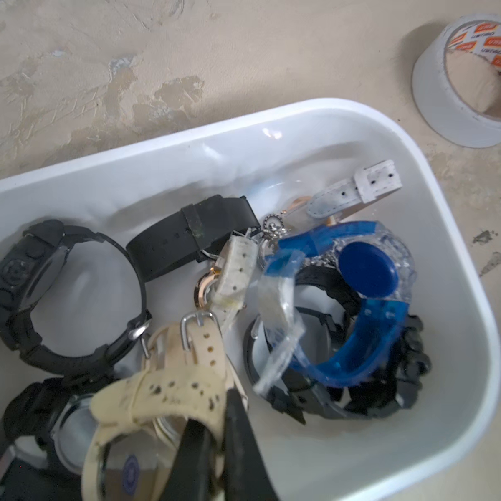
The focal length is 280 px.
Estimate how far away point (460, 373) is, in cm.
13.0
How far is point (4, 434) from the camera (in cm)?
10.9
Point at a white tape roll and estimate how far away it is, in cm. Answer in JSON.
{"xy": [492, 37], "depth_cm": 21.5}
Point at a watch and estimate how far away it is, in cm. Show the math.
Pixel: (27, 272)
Edges: (7, 254), (131, 348)
Size in pixels = sqrt((131 - 7)^2 + (348 - 254)^2) = 156 px
Real size ≈ 7.4 cm
Depth = focal length * real size / size in pixels = 280 * 7.4 / 156 = 13.3 cm
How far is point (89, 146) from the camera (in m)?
0.20
